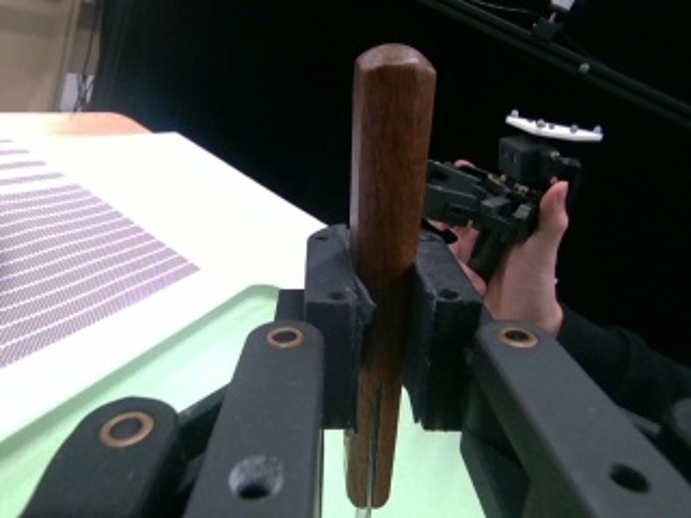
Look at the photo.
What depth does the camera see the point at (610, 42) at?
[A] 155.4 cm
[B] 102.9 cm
[B] 102.9 cm
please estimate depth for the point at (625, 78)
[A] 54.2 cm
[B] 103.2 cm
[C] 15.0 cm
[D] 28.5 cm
[B] 103.2 cm
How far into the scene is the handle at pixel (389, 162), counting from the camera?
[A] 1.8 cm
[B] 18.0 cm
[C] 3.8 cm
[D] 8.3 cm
[D] 8.3 cm
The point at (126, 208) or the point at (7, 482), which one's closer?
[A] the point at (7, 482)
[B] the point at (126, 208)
[A] the point at (7, 482)
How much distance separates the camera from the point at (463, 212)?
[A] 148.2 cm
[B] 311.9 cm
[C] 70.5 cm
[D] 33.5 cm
[D] 33.5 cm
